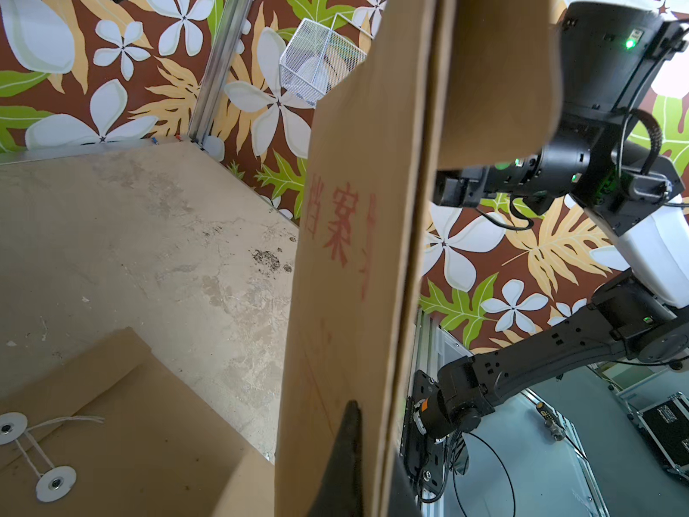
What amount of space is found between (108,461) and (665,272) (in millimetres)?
576

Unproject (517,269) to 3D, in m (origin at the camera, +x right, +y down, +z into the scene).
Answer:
(0.409, 0.023, 0.653)

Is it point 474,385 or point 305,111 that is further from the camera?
point 305,111

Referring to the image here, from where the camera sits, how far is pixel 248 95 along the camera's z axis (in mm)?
716

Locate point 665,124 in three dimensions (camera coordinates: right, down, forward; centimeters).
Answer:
(57.0, -22.2, 46.7)

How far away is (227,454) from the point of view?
34.8 cm

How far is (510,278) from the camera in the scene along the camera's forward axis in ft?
2.191

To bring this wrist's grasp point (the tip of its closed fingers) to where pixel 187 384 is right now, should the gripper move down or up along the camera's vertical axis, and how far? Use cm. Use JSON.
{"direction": "down", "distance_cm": 9.6}

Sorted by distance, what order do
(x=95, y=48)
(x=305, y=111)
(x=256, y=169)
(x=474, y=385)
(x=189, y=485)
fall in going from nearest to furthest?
1. (x=189, y=485)
2. (x=474, y=385)
3. (x=95, y=48)
4. (x=305, y=111)
5. (x=256, y=169)

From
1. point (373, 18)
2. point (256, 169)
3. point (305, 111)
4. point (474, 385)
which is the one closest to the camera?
point (474, 385)

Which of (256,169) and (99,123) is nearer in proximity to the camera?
(99,123)

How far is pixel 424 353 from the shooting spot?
67.1 cm

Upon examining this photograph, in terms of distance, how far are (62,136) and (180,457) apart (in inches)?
21.12

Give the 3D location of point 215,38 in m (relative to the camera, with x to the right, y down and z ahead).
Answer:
(-0.282, -0.454, 0.656)

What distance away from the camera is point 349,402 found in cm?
8.4

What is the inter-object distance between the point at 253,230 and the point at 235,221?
38 mm

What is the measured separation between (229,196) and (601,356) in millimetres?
715

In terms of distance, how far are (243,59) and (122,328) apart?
0.598 meters

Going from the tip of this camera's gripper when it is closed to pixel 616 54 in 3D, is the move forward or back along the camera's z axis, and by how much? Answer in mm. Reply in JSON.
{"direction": "forward", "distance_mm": 72}

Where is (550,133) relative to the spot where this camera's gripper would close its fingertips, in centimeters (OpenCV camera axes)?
(3.5, -7.3, -3.9)

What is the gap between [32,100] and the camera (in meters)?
0.460

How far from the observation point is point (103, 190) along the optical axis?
1.634 ft

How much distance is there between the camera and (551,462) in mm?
658

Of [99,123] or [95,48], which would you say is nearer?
[95,48]

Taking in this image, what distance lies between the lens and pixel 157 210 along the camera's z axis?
1.732ft

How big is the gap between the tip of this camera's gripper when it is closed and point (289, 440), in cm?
7.0

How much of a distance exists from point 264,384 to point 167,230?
292 millimetres
